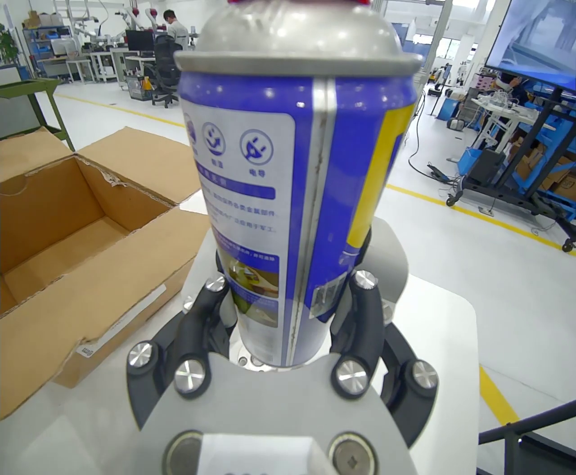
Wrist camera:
farthest of the cardboard box near column 111, row 269 and the table near column 441, row 324	the table
the spray can near column 297, row 179 depth	2.2 in
deeper of the spot at pixel column 147, row 325 and the spot at pixel column 471, row 277	the spot at pixel column 471, row 277
est. distance the spray can near column 297, row 179 to the spot at pixel column 50, row 87	81.3 in
depth reading for the spot at pixel column 273, row 68	1.8 in
